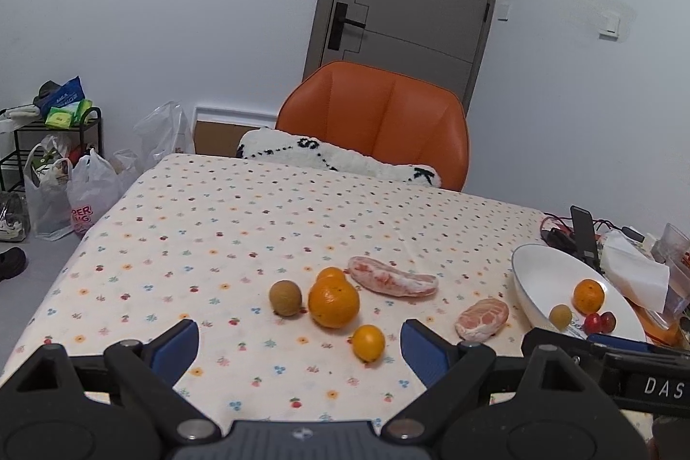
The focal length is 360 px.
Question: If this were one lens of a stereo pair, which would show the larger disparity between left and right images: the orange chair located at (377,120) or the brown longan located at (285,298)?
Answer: The brown longan.

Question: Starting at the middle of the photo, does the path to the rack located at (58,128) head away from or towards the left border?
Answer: Towards.

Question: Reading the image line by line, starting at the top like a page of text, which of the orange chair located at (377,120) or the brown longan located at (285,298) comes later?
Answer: The brown longan.

